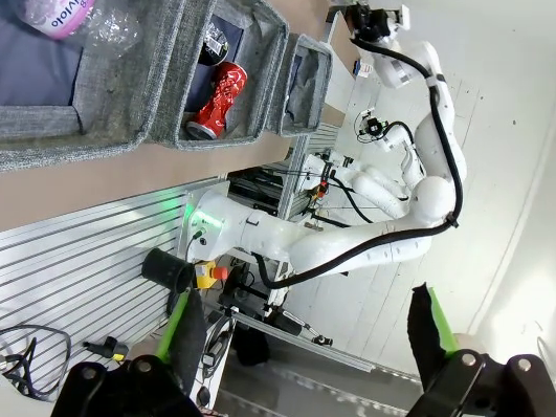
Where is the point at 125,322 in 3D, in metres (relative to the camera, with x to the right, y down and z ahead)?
(-0.375, 0.279, 0.854)

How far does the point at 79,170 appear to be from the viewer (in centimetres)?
39.0

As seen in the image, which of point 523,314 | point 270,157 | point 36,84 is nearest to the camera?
point 36,84

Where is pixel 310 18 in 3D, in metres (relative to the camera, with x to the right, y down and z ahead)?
(0.085, -0.503, 0.920)

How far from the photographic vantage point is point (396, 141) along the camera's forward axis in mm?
2004

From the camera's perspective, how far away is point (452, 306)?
3455mm

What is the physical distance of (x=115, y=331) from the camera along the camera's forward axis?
0.824 meters

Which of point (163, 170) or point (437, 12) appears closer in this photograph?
point (163, 170)

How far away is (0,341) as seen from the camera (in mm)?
465

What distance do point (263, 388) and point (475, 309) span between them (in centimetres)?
223.0

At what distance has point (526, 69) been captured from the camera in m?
2.839

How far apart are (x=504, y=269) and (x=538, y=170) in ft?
3.338

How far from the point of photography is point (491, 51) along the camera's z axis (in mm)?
2914

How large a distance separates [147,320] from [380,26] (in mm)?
999

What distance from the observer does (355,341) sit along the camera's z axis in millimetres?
3849

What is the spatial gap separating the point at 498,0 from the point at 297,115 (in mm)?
2700

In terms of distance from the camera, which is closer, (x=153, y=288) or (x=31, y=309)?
(x=31, y=309)

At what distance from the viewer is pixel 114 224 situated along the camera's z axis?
71.1 centimetres

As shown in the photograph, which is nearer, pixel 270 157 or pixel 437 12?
pixel 270 157

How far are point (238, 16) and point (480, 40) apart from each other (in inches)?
129.68

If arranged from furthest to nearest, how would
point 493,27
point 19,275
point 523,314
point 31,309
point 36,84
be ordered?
point 493,27
point 523,314
point 31,309
point 19,275
point 36,84

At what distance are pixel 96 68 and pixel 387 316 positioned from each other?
381.1cm

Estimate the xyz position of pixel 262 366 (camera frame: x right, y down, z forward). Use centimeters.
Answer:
(-15.9, 156.5, 355.8)
